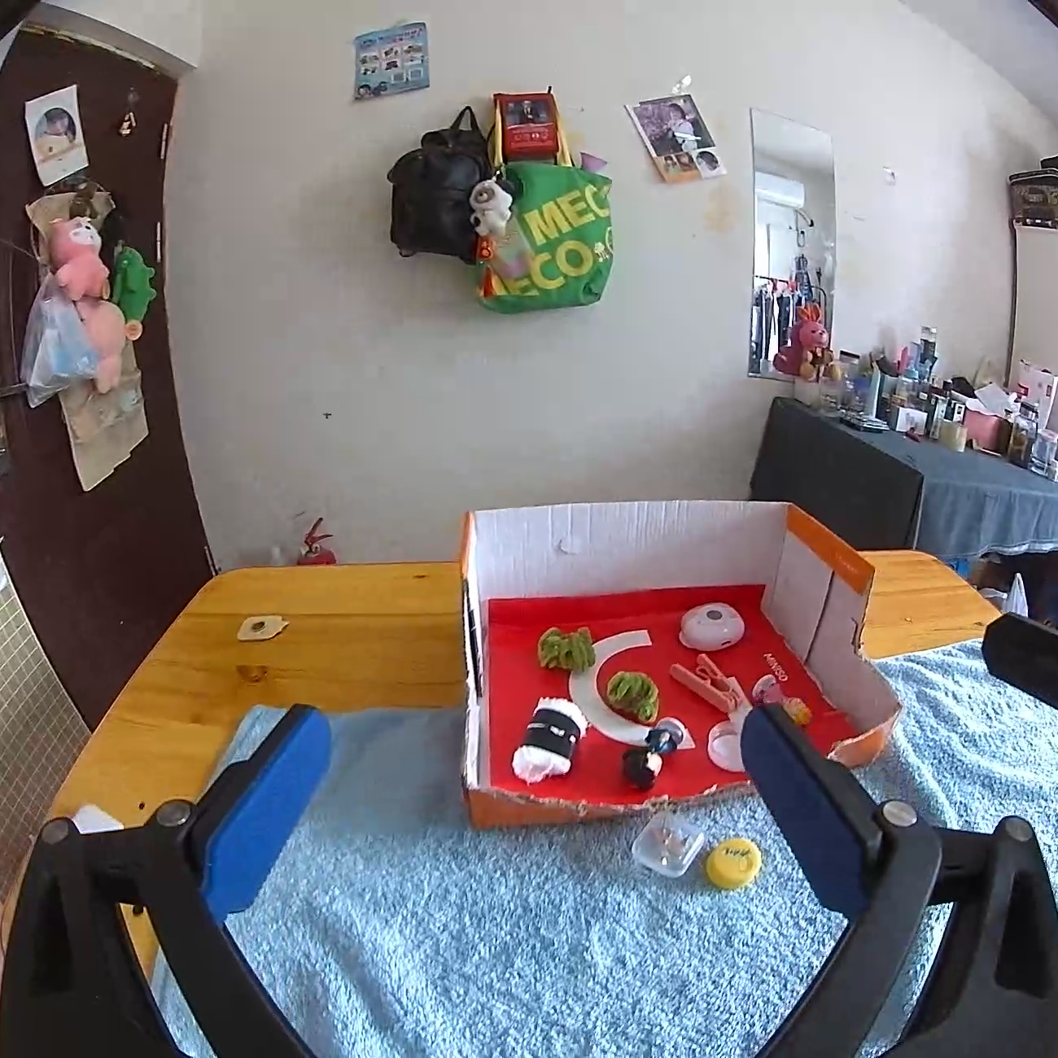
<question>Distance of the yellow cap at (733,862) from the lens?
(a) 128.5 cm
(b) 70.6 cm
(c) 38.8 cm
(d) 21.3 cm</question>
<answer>(d)</answer>
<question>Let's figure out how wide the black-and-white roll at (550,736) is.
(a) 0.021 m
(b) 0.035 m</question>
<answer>(b)</answer>
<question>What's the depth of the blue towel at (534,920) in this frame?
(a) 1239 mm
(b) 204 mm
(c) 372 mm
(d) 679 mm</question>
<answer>(b)</answer>
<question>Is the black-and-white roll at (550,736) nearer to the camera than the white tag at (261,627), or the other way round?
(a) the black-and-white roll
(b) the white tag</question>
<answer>(a)</answer>
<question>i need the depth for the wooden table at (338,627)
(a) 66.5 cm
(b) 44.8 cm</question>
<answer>(b)</answer>
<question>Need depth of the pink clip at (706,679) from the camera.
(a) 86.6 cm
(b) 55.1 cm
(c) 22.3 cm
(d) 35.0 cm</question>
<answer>(d)</answer>
